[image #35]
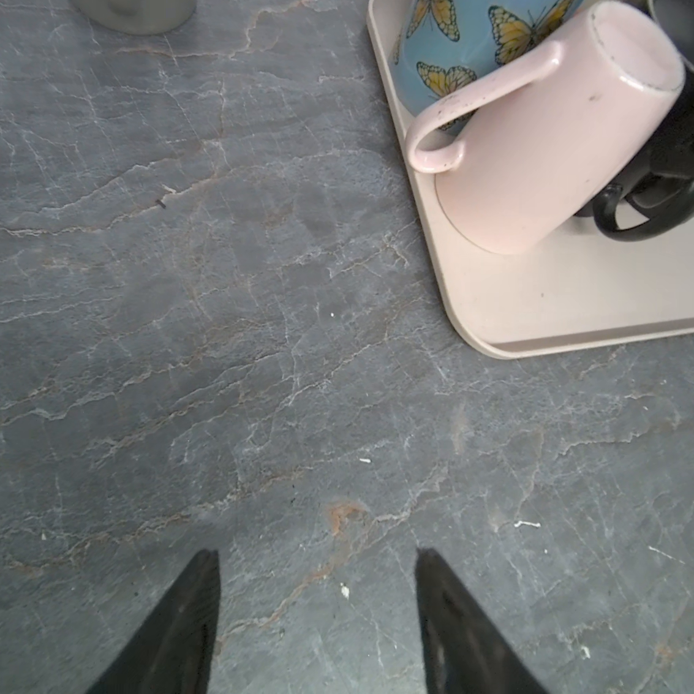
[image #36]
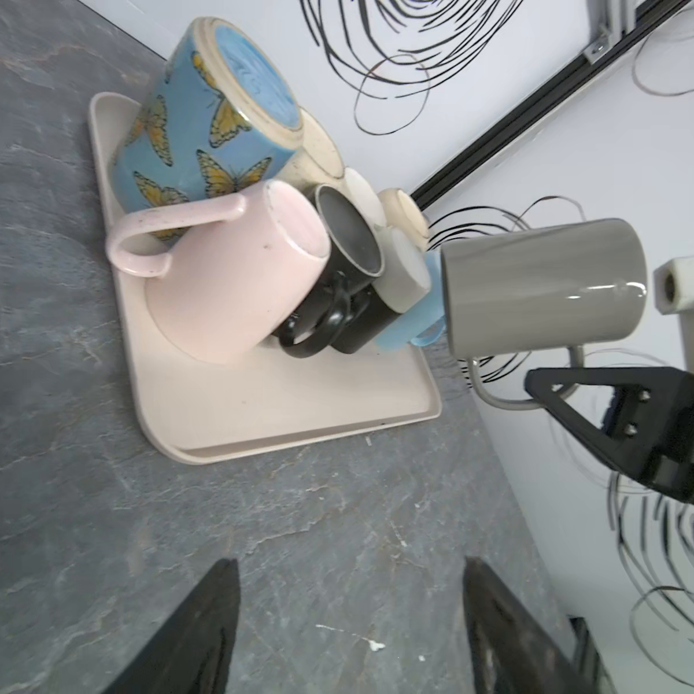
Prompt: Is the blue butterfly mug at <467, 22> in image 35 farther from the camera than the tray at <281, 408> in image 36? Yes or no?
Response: No

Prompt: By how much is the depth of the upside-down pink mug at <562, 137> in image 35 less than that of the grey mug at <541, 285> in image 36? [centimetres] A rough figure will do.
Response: 4 centimeters

